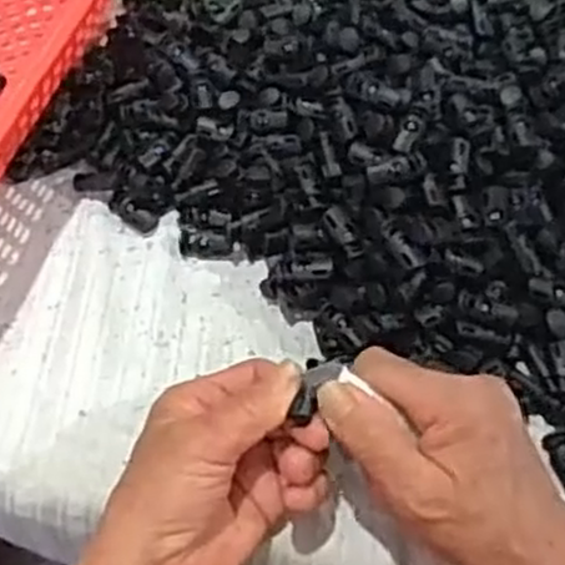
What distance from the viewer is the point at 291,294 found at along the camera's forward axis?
17.56 inches

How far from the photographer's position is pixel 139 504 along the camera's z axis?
36.0 centimetres

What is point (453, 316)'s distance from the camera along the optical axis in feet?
1.456

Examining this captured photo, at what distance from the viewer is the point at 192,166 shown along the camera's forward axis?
1.540ft

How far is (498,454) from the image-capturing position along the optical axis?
0.371m

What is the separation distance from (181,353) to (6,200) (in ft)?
0.424

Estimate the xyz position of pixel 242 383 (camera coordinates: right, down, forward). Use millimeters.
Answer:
(-19, 44, 405)

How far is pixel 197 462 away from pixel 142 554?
0.041 meters

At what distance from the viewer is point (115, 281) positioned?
459 millimetres

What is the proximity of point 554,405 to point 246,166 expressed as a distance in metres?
0.183

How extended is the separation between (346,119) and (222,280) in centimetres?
10.2

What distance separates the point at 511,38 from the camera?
0.502 metres

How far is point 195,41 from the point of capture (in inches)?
19.51

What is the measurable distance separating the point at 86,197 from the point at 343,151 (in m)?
0.137

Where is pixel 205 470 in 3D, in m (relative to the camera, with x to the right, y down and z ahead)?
(-0.032, 0.074, 0.364)

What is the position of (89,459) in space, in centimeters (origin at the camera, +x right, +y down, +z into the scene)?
(-9.0, 8.2, 41.9)

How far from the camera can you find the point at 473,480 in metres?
0.366

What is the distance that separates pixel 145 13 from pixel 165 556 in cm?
30.9
